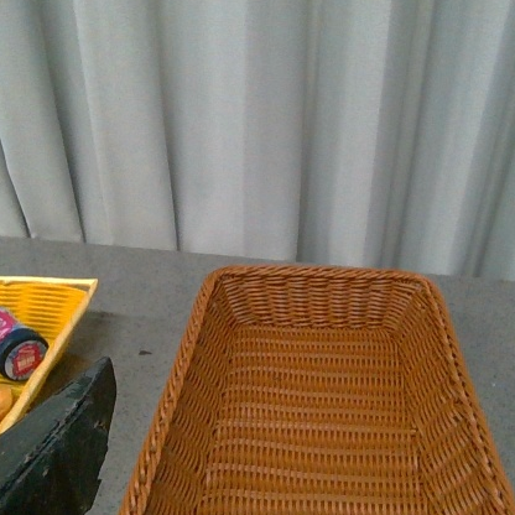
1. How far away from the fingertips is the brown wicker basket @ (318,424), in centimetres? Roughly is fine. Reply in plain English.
The separation between the fingertips and the brown wicker basket measures 35 cm.
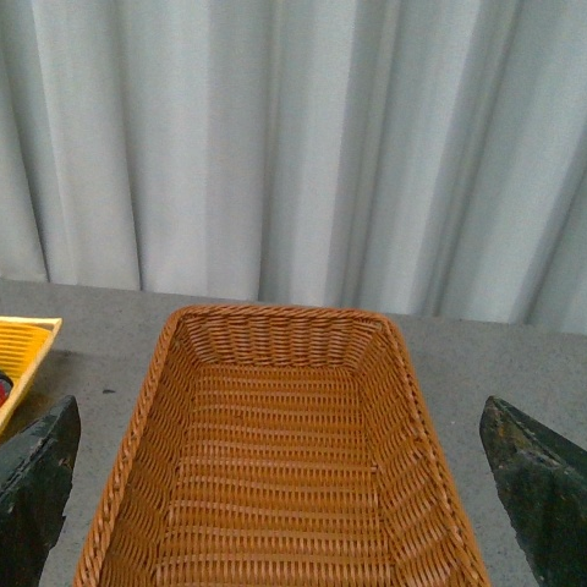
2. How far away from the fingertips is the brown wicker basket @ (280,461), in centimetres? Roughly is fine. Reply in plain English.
The separation between the fingertips and the brown wicker basket measures 35 cm.
